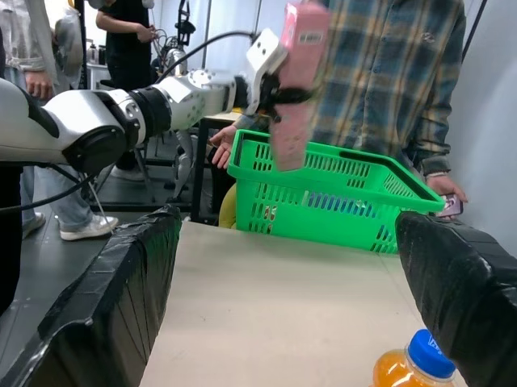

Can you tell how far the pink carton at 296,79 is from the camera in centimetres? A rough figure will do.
38 cm

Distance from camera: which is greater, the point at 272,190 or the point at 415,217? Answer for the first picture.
the point at 272,190

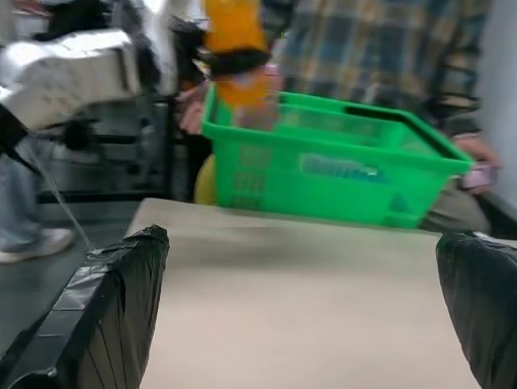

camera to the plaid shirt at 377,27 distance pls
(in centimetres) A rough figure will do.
88 cm

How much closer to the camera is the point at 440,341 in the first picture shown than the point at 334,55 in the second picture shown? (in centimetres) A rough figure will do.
82 cm

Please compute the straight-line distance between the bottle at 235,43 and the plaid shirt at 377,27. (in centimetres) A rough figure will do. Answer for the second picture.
62 cm

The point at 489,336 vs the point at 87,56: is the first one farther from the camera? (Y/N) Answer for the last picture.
N

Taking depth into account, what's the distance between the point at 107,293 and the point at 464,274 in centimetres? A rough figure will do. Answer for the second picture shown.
7 cm

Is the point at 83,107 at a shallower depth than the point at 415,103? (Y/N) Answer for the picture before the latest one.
Y

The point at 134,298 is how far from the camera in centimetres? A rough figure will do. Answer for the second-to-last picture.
6 cm

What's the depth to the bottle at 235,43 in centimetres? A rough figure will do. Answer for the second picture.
38 cm

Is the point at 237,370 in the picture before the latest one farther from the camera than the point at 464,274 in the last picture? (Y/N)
Y

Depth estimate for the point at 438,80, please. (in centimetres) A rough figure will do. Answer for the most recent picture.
96 cm

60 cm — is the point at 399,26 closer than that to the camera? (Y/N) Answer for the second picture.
N

